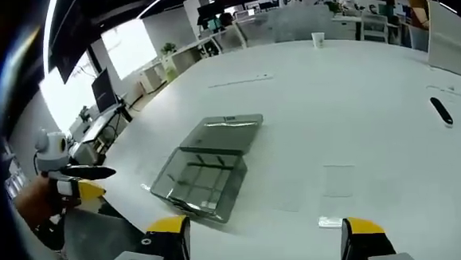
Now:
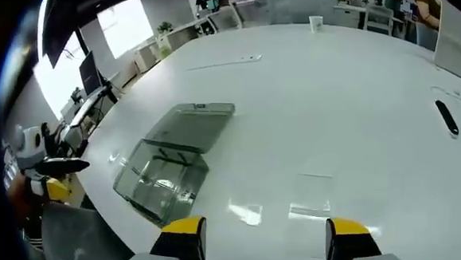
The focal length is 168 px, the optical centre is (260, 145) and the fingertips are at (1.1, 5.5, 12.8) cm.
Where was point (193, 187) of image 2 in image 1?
[234, 186]
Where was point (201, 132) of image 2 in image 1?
[235, 140]
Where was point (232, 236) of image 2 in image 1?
[273, 225]
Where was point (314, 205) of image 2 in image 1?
[340, 193]
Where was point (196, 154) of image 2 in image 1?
[237, 156]
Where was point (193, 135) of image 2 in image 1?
[228, 141]
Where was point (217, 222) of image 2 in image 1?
[259, 214]
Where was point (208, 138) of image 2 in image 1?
[243, 143]
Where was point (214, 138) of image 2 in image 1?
[250, 143]
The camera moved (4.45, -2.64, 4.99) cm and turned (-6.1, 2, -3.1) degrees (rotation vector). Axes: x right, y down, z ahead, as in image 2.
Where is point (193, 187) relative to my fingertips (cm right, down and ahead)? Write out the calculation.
Match in image 1: (234, 186)
Lens distortion: too large to triangulate
Depth ≈ 21.9 cm
Right of the camera ≈ -9.4 cm
Down from the camera ≈ 5.9 cm
Offset = (right, down, depth) − fingertips = (-9.4, 5.9, 21.9) − (1.1, 5.5, 12.8) = (-10.5, 0.4, 9.1) cm
Between the fingers? no
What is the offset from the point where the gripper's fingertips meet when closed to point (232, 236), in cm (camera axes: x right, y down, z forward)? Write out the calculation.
Match in image 1: (273, 225)
Lens distortion: too large to triangulate
Depth ≈ 18.6 cm
Right of the camera ≈ -3.5 cm
Down from the camera ≈ 11.4 cm
Offset = (right, down, depth) − fingertips = (-3.5, 11.4, 18.6) − (1.1, 5.5, 12.8) = (-4.6, 5.9, 5.8) cm
Between the fingers? no
